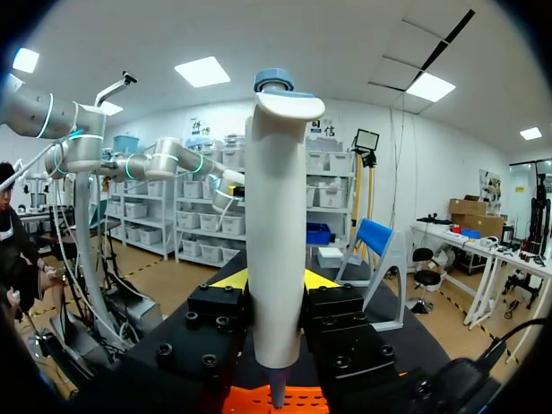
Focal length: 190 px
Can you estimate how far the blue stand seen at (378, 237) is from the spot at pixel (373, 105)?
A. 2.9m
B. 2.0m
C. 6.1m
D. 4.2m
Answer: A
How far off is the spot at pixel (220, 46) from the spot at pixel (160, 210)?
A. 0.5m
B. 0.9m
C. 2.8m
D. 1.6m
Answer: C
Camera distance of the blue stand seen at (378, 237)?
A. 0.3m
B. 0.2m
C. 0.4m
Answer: C
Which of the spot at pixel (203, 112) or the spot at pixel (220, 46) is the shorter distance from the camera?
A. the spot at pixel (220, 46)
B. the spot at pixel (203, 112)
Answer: A
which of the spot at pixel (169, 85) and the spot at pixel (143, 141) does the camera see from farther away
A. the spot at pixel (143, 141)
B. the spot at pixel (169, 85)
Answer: A
